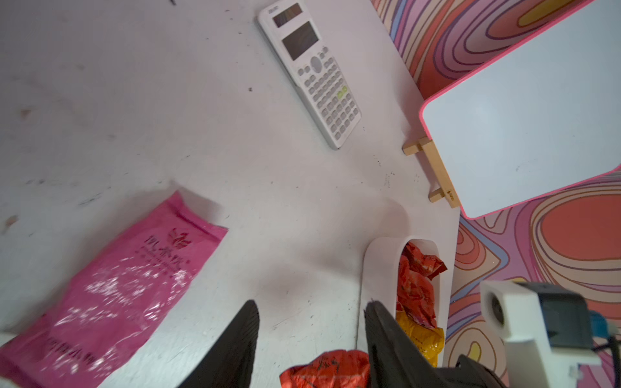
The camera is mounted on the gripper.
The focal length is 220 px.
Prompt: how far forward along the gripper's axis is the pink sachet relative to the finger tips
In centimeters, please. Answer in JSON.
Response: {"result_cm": 3.2}

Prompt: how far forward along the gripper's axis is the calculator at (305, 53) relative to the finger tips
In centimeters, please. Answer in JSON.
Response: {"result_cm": 24.3}

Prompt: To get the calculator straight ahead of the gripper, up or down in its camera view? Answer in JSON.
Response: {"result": "up"}

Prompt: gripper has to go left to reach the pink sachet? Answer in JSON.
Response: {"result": true}

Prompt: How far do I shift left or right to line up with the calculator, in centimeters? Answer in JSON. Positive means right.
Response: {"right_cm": -0.7}

